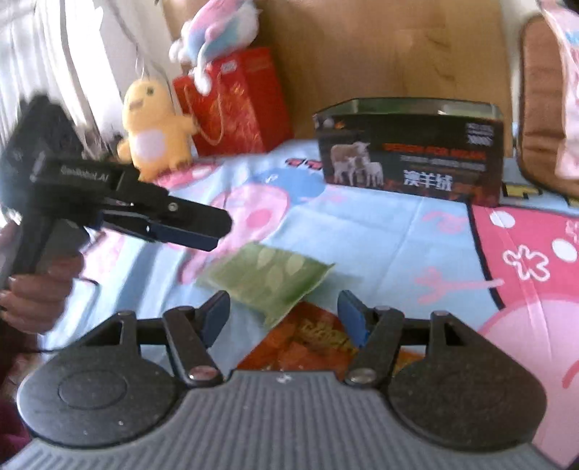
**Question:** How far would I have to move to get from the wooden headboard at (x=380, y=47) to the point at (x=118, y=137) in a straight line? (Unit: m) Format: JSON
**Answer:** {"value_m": 0.763}

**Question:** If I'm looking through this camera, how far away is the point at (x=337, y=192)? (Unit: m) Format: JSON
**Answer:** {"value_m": 0.290}

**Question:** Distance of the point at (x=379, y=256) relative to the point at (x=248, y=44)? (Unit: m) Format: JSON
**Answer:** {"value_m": 0.443}

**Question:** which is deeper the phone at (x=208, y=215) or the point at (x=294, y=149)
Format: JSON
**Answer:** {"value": null}

